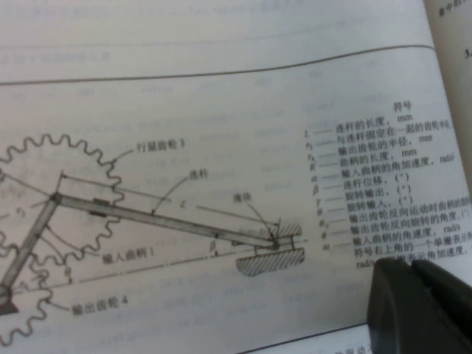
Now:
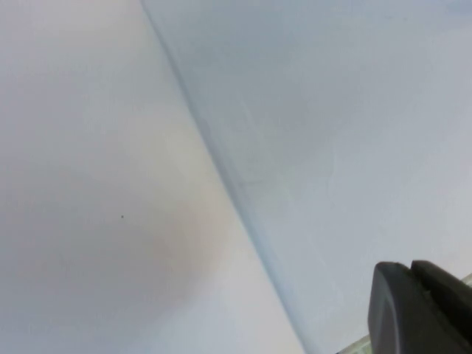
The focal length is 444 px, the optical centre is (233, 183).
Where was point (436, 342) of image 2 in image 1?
on the gripper
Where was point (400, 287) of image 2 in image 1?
on the gripper
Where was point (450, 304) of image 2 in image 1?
on the gripper
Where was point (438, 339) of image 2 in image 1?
on the gripper
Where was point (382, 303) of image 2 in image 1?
on the gripper
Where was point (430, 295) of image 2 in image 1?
on the gripper
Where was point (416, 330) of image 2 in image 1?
on the gripper
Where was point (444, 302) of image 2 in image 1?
on the gripper
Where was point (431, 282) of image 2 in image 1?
on the gripper
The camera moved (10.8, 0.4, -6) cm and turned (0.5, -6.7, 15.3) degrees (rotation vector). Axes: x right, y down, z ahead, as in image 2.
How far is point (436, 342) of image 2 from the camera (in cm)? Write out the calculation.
Same point in image 1: it moves with the camera, so can't triangulate
Estimated depth ≈ 7.5 cm
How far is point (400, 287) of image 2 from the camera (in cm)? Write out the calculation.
Same point in image 1: it moves with the camera, so can't triangulate
Estimated depth ≈ 9.4 cm
